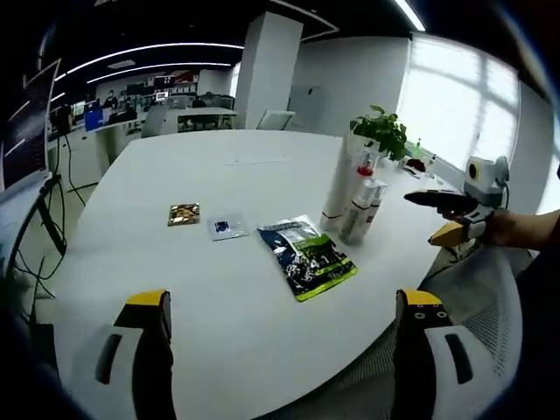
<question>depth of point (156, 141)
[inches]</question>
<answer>Estimated at 29.0 in.</answer>
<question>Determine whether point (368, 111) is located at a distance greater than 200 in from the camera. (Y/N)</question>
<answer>N</answer>
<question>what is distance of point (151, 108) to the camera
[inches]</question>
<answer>About 58.3 in.</answer>
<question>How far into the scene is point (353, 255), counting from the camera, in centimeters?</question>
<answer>Point (353, 255) sits about 31.3 cm away.</answer>
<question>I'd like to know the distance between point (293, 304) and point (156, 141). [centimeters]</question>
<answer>About 96.9 cm apart.</answer>
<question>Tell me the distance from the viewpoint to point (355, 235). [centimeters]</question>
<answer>Roughly 32.5 cm.</answer>
